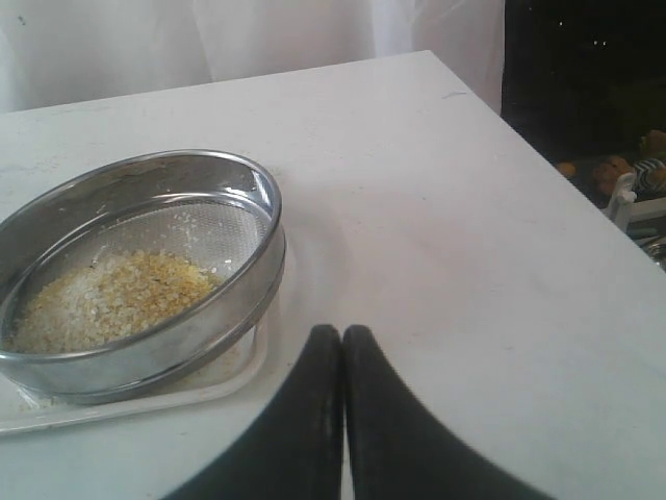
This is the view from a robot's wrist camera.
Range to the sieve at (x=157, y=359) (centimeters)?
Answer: Roughly 28.0 cm.
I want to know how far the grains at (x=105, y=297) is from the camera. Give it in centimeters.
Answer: I'd say 35.6 cm.
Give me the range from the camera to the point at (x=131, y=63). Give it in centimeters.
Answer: It's 68.8 cm away.
